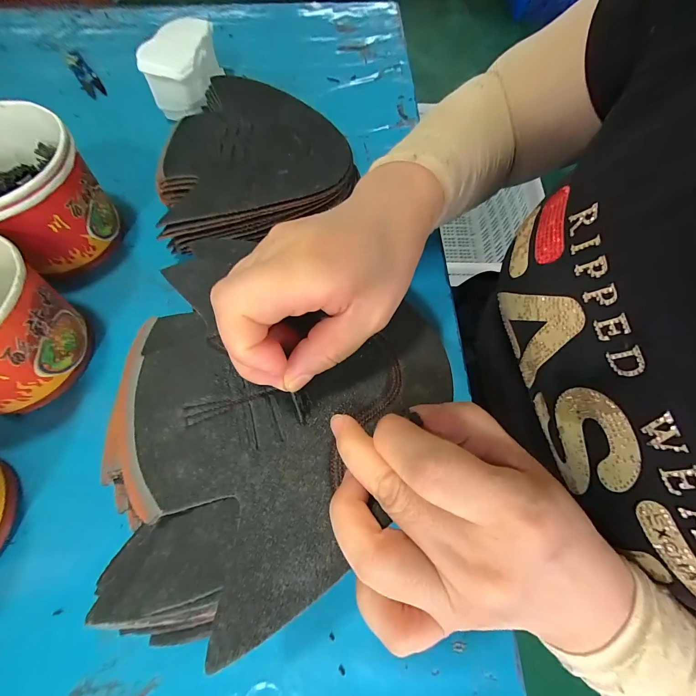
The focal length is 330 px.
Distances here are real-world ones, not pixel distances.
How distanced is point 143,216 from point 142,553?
0.316 metres

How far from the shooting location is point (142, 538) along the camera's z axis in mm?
164

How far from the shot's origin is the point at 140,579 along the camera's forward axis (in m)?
0.151

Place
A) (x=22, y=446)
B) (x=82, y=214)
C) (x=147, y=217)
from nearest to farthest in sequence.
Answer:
(x=22, y=446) < (x=82, y=214) < (x=147, y=217)

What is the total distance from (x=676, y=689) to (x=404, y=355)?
0.605 ft

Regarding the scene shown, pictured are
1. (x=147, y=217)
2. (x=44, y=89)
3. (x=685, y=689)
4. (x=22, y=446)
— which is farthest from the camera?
(x=44, y=89)

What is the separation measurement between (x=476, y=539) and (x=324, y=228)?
0.435 feet

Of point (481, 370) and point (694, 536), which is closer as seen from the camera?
point (694, 536)

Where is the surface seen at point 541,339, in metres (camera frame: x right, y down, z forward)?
(0.114, -0.005, 0.194)

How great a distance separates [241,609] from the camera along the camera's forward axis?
13.7 centimetres

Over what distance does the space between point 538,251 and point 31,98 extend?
64.4 cm

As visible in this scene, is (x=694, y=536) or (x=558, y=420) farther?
(x=558, y=420)

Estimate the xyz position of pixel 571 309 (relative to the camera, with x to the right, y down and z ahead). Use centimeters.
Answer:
(12.2, -2.1, 17.9)

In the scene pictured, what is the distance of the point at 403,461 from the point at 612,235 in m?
0.152

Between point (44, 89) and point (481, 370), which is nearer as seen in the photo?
point (481, 370)

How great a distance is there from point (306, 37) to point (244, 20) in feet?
0.327

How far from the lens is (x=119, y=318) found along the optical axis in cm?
28.8

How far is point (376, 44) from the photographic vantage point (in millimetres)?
475

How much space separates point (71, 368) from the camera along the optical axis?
0.837 ft

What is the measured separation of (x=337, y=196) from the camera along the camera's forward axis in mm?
325

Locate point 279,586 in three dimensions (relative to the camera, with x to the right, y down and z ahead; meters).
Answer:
(-0.029, 0.101, 0.140)

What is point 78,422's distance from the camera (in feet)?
0.827

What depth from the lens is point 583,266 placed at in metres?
0.173
